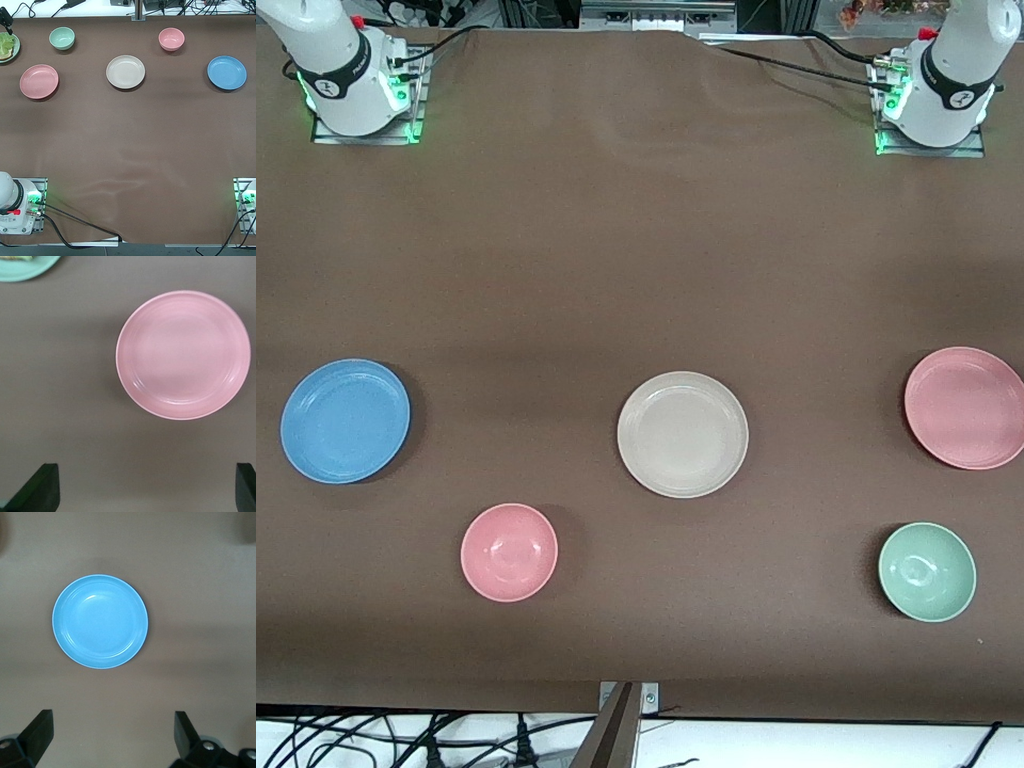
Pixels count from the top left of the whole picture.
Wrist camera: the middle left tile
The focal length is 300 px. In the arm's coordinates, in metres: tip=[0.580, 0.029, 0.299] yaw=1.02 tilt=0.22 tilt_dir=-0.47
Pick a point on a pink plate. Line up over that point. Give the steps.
Pink plate: pixel (183, 354)
Spot straight below the gripper: (156, 338)
Gap right in the picture ≈ 0.041 m
Gap up in the picture ≈ -0.027 m
Picture right, in the arm's axes = (cos(yaw), sin(yaw)) = (cos(1.02), sin(1.02)) = (0.523, 0.852)
Picture up, in the arm's axes = (-sin(yaw), cos(yaw)) = (-0.852, 0.523)
Move = gap right × picture right + gap up × picture up = 0.041 × (0.523, 0.852) + (-0.027) × (-0.852, 0.523) = (0.044, 0.021) m
New position = tip + move = (0.580, 0.029) + (0.044, 0.021) = (0.624, 0.050) m
Distance to move = √(0.044² + 0.021²) = 0.049 m
Lined up before moving (within 0.02 m)? 0.049 ≥ 0.02, so no
